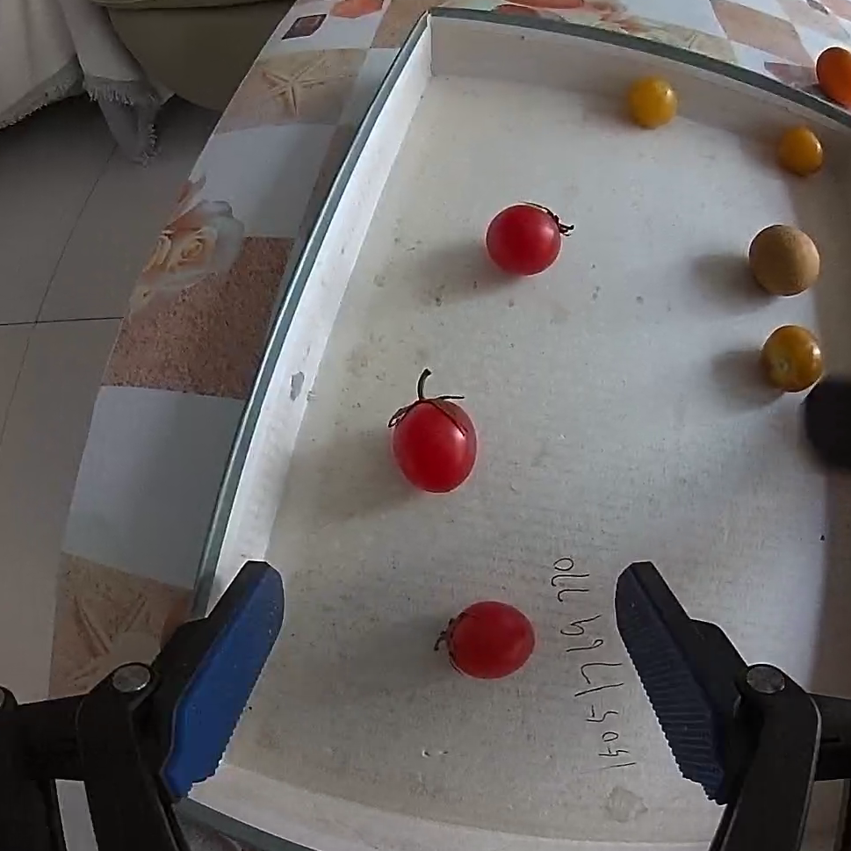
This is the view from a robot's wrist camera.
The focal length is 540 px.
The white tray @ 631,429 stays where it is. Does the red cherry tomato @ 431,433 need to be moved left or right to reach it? right
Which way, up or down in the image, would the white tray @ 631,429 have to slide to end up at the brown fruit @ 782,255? up
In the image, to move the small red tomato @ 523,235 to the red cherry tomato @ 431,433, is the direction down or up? down
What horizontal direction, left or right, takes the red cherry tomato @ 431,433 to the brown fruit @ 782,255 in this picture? right
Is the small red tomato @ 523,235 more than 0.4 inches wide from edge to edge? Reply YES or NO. YES.
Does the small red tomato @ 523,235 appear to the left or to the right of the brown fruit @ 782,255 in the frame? left
